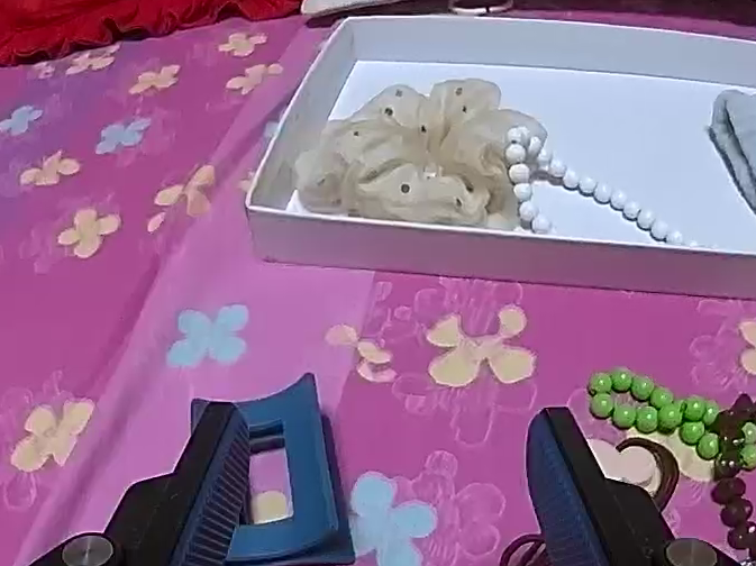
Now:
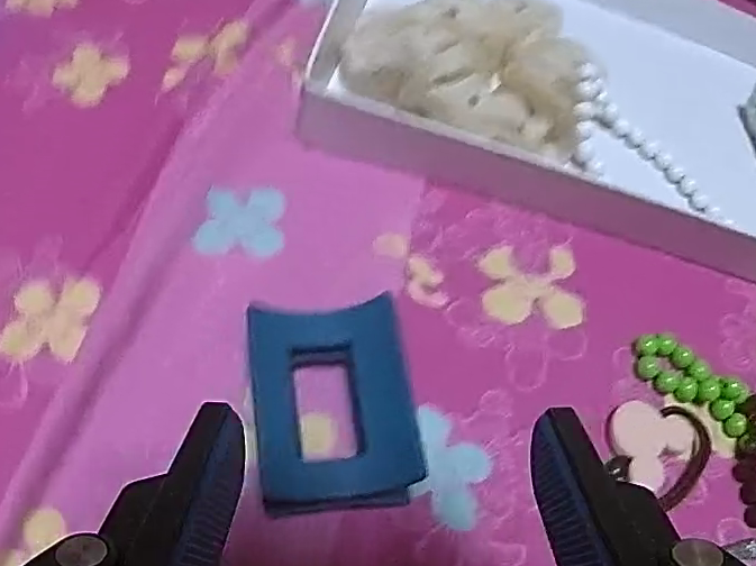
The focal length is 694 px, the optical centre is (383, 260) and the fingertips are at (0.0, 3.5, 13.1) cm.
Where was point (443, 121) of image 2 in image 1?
[382, 213]
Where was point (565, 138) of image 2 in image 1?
[508, 203]
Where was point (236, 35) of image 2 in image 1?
[204, 176]
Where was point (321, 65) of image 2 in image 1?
[272, 186]
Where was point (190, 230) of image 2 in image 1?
[164, 350]
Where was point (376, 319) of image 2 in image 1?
[304, 398]
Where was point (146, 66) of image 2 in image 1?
[133, 218]
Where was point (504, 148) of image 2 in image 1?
[448, 225]
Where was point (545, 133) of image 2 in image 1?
[486, 203]
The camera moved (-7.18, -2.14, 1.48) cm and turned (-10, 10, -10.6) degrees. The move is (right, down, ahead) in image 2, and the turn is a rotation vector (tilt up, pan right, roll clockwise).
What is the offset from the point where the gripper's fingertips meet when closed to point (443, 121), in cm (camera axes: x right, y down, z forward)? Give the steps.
In image 1: (382, 213)
Lens distortion: small
With the camera's turn undone = (382, 213) rotated by (10, -10, 10.6) degrees = (279, 76)
Parallax in x = 279 − 443 = -164 px
Pixels from centre = 279 − 383 = -104 px
Depth = (focal length × move right − pixels from centre × move ahead) / parallax = (694 × (-7.18) − (-104) × 1.48) / (-164) = (-4982.92 − (-153.92)) / (-164) = -4829 / (-164) = 29.4 cm
Right of the camera = (x − centre x) × depth / focal length = (443 − 383) × 29.4 / 694 = 2.5 cm
Down from the camera = (y − centre y) × depth / focal length = (121 − 260) × 29.4 / 694 = -5.9 cm
From the fingertips = (right, down, depth) − fingertips = (2.5, -5.9, 29.4) − (0.0, 3.5, 13.1) = (2.5, -9.4, 16.3) cm
Between the fingers? no
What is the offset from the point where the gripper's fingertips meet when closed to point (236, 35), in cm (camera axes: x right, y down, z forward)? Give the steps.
In image 1: (204, 176)
Lens distortion: small
With the camera's turn undone = (204, 176) rotated by (10, -10, 10.6) degrees = (90, -8)
Parallax in x = 90 − 236 = -146 px
Pixels from centre = 90 − 383 = -293 px
Depth = (focal length × move right − pixels from centre × move ahead) / parallax = (694 × (-7.18) − (-293) × 1.48) / (-146) = (-4982.92 − (-433.64)) / (-146) = -4549.28 / (-146) = 31.2 cm
Right of the camera ≈ -7.0 cm
Down from the camera ≈ -10.7 cm
From the fingertips = (right, down, depth) − fingertips = (-7.0, -10.7, 31.2) − (0.0, 3.5, 13.1) = (-7.0, -14.2, 18.1) cm
Between the fingers? no
